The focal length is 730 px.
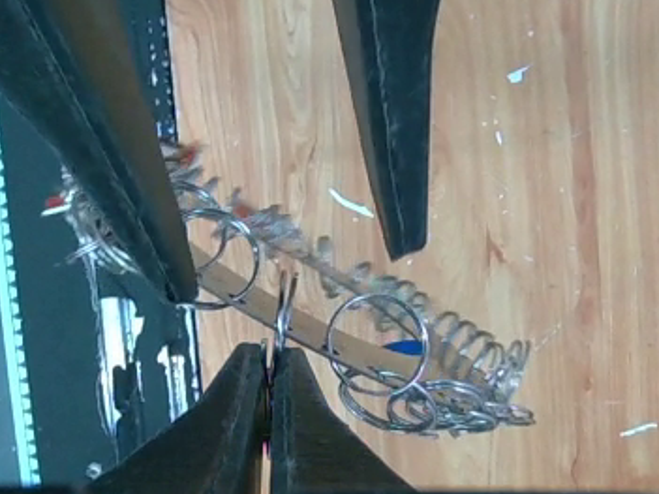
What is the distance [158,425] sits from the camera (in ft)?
1.622

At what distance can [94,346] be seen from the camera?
489mm

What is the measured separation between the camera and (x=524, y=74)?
488mm

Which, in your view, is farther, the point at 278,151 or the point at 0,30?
the point at 278,151

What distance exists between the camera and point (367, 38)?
0.098 m

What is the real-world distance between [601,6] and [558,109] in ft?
0.237

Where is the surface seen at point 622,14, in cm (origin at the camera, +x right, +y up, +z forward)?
(19.1, 15.2, 48.8)

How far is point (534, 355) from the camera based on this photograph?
497 mm

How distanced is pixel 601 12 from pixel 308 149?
0.212m

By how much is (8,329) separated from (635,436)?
434 mm

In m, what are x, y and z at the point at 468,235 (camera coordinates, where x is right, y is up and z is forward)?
(0.092, 0.007, 0.492)

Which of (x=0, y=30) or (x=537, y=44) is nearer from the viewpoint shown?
(x=0, y=30)

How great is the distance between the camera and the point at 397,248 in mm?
125

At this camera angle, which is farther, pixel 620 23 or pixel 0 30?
pixel 620 23

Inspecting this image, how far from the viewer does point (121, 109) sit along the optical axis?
10.4cm

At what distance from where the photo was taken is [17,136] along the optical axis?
0.479m

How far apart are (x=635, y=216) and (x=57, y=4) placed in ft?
1.538

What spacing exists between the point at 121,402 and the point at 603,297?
335 mm

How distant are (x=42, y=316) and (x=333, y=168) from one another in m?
0.220

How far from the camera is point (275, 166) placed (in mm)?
487

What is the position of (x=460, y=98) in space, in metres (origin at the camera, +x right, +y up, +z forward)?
(0.086, 0.098, 0.488)
